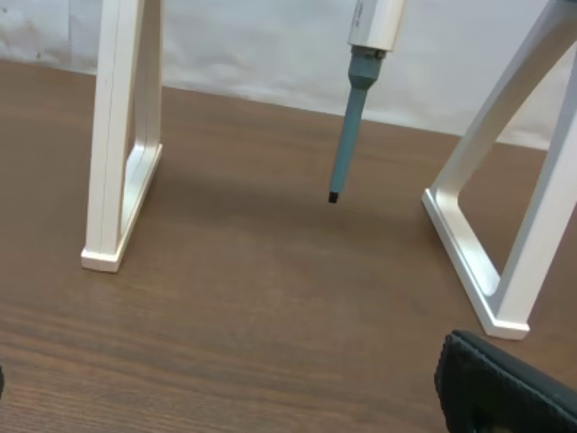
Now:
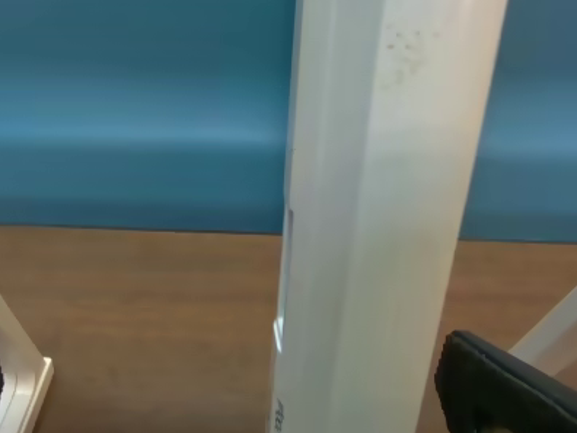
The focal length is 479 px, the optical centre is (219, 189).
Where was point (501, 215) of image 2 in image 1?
out of view
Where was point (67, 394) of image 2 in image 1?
[174, 163]
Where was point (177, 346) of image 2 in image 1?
[243, 154]
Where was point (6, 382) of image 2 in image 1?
[142, 142]
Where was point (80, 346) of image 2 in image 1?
[178, 144]
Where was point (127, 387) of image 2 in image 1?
[212, 166]
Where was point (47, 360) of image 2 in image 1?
[159, 144]
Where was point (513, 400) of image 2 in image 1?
on the gripper
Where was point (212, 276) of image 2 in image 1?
[264, 127]
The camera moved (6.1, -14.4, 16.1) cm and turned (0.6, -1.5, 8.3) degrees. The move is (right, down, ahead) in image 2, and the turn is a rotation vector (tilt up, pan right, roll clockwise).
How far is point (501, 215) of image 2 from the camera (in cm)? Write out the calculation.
In image 1: out of view, so can't triangulate
Depth ≈ 9.7 cm
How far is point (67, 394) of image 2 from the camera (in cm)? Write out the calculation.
In image 1: (174, 163)
Lens distortion: small
Without the rotation = (174, 163) rotated by (-0.6, 1.5, -8.3) degrees = (184, 174)
Disparity in y = 174 - 394 = -220 px
Pixels from centre = 174 - 189 = -15 px
Depth = (focal length * move down - pixels from centre * move ahead) / disparity = (479 * (-14.4) - (-15) * 16.1) / (-220) = (-6897.6 - (-241.5)) / (-220) = -6656.1 / (-220) = 30.3 cm
